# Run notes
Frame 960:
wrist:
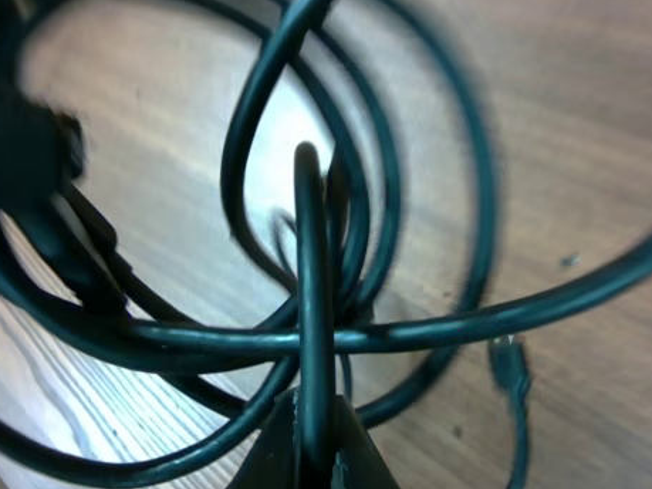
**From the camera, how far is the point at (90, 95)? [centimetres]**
47.2 centimeters from the camera.

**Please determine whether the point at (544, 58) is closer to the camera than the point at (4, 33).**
No.

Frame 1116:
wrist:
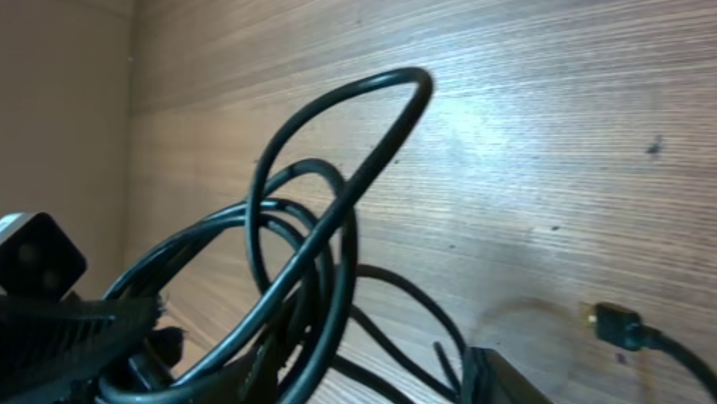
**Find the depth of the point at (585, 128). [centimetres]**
The depth is 28.4 centimeters.

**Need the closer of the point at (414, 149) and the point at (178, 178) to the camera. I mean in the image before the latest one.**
the point at (414, 149)

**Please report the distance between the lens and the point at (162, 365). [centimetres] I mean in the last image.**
About 16.7 centimeters from the camera.

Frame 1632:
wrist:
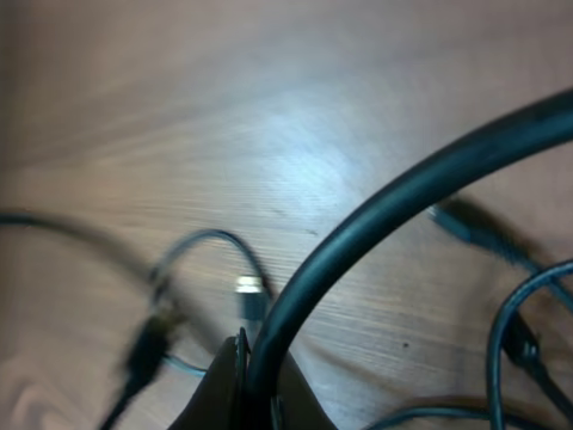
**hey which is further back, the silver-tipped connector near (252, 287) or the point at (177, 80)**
I'd go with the point at (177, 80).

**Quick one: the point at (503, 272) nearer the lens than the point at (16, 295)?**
Yes.

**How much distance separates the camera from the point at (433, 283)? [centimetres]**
Its depth is about 21.5 centimeters.

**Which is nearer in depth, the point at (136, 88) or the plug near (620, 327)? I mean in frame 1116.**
I'd say the plug near (620, 327).

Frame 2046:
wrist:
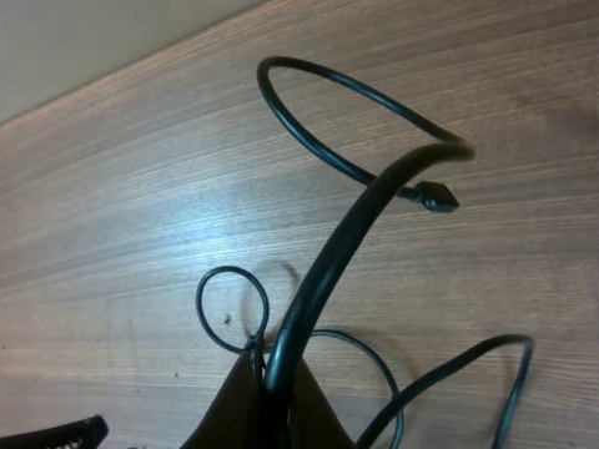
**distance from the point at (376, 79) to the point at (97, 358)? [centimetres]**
Straight line: 44.8 centimeters.

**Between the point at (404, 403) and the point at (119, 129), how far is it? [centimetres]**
About 43.4 centimeters.

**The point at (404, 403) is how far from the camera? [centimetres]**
The point at (404, 403) sits about 33.3 centimeters away.

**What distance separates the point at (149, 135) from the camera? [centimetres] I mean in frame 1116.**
I'd say 75.5 centimeters.

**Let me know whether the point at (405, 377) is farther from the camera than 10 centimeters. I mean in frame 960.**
Yes.

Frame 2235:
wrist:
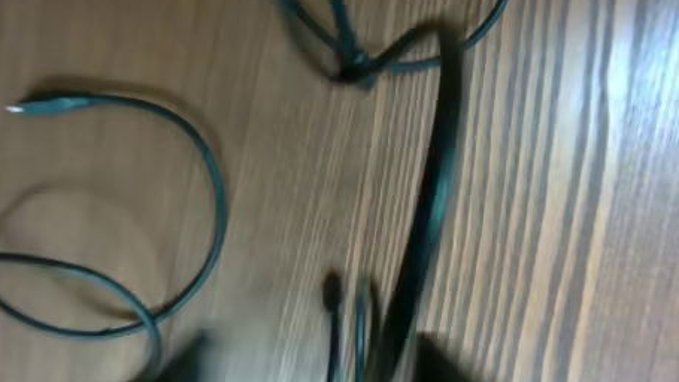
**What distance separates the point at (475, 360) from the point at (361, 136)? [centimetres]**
About 15.2 centimeters, straight-line.

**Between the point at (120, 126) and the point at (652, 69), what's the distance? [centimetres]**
Roughly 32.2 centimeters.

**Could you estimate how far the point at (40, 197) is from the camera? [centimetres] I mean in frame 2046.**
Approximately 54.5 centimeters.

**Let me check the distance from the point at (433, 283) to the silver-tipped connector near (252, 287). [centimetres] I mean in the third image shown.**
Estimated: 12.5 centimeters.

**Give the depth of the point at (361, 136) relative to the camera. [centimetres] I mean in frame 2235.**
About 29.4 centimeters.

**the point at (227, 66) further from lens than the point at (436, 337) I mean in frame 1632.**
Yes.

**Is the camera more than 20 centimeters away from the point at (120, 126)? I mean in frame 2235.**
Yes.

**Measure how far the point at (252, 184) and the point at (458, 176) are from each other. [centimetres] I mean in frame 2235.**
Approximately 12.5 centimeters.

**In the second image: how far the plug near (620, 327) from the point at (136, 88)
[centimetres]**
My estimate is 78.4 centimeters.

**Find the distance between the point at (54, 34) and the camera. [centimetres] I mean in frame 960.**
Approximately 51.8 centimeters.

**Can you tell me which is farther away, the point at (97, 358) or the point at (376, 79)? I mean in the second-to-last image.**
The more distant is the point at (97, 358).

